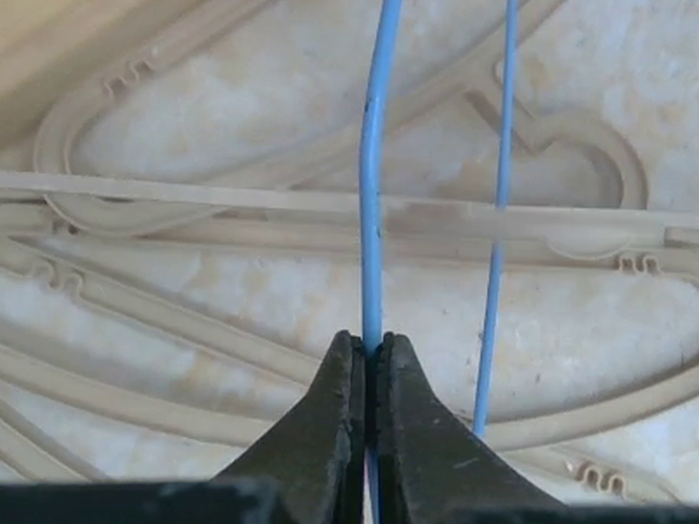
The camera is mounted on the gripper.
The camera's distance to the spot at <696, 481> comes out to 16 inches.
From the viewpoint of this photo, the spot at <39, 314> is 14 inches away.
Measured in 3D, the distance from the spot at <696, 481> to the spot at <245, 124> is 12 inches.
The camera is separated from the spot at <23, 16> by 15 inches.
